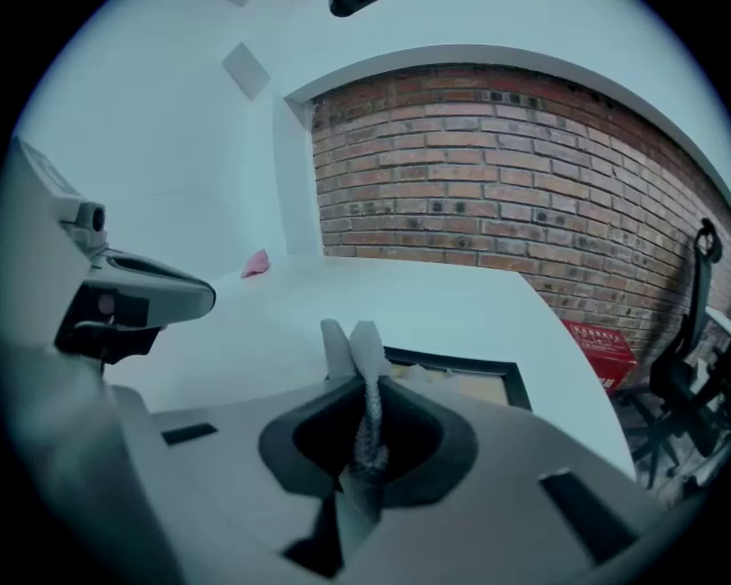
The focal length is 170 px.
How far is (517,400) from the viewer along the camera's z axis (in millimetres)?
85

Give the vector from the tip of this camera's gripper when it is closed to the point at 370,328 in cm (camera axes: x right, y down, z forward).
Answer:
(0.6, -2.4, 2.5)

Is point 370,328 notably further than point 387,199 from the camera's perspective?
No

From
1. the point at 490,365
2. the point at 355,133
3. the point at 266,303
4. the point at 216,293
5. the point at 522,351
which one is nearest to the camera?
the point at 490,365

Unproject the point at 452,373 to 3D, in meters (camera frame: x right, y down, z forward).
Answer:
(0.064, 0.066, 0.122)

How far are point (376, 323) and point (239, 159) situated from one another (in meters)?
0.81

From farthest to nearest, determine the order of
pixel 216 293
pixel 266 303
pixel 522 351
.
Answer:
pixel 216 293 → pixel 266 303 → pixel 522 351

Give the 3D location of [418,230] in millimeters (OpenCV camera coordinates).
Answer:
(169, -223, 599)

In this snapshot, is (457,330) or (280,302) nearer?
(457,330)

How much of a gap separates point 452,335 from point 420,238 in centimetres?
50.4

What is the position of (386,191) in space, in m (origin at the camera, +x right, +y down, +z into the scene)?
(0.052, -0.370, 0.585)

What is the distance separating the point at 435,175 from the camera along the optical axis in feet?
1.65

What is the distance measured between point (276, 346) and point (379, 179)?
0.64m

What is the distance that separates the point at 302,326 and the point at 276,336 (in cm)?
3.4

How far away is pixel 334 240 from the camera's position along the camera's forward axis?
754 mm

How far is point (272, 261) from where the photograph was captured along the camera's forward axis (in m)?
0.56

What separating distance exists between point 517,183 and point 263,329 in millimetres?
765

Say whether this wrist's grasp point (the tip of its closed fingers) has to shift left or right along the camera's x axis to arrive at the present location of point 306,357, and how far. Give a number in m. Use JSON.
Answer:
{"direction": "left", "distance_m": 0.059}

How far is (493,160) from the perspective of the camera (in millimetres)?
407

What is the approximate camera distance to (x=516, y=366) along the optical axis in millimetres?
107

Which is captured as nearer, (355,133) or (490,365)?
(490,365)

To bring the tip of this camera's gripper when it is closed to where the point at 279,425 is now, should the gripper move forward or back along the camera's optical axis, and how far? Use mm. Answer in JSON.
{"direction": "back", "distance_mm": 63}

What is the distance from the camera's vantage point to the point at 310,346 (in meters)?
0.17

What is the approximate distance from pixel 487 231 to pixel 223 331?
73.0 centimetres

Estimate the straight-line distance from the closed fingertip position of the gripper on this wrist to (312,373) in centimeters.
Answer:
6.4

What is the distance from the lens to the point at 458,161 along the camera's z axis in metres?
0.45

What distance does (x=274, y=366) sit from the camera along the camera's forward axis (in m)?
0.15
